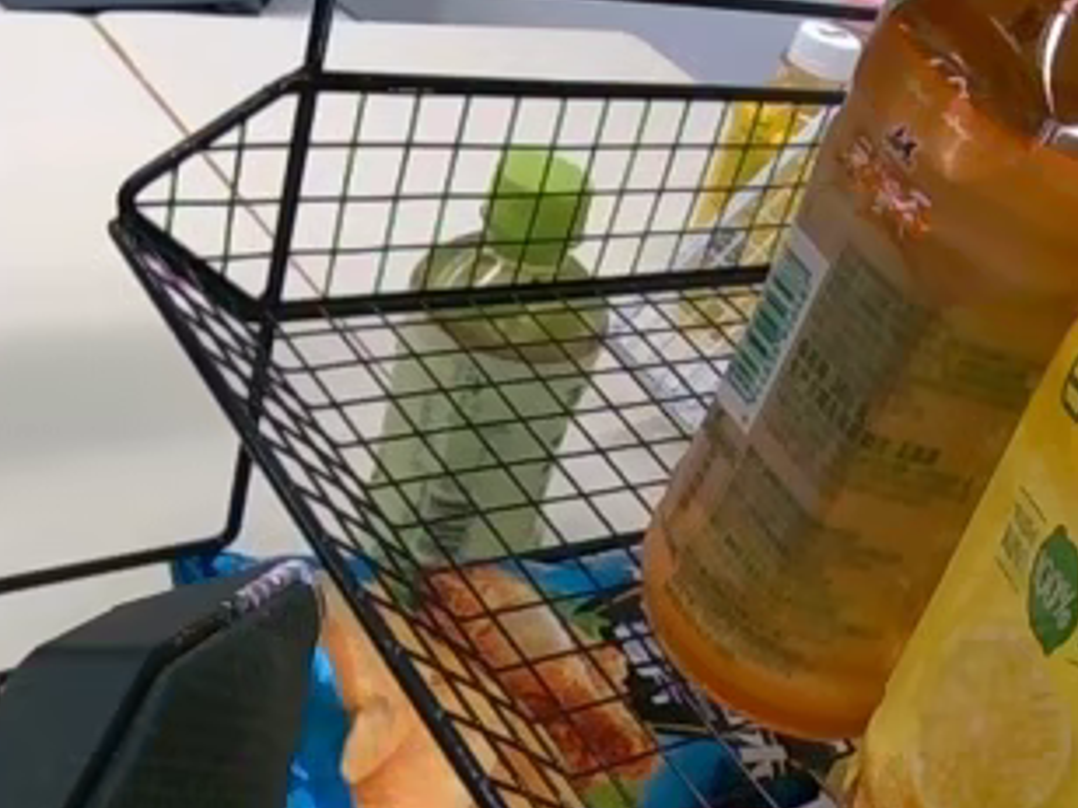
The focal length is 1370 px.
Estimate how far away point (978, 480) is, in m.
0.212
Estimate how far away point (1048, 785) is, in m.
0.185
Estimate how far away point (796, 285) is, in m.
0.219
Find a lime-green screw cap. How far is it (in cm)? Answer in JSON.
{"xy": [533, 211], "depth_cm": 40.1}
